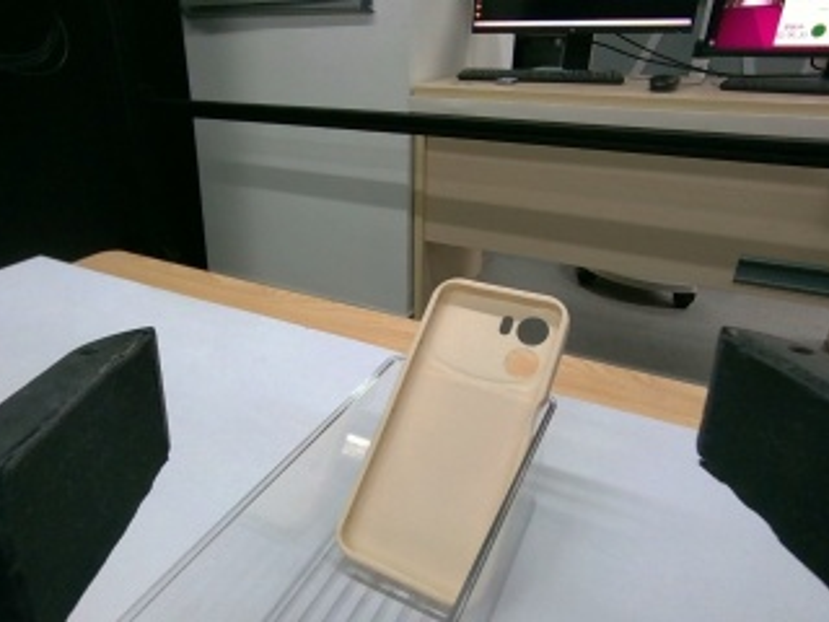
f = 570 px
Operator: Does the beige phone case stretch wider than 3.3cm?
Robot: Yes.
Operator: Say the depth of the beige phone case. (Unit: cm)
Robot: 30.0
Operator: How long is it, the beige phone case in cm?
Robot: 16.6
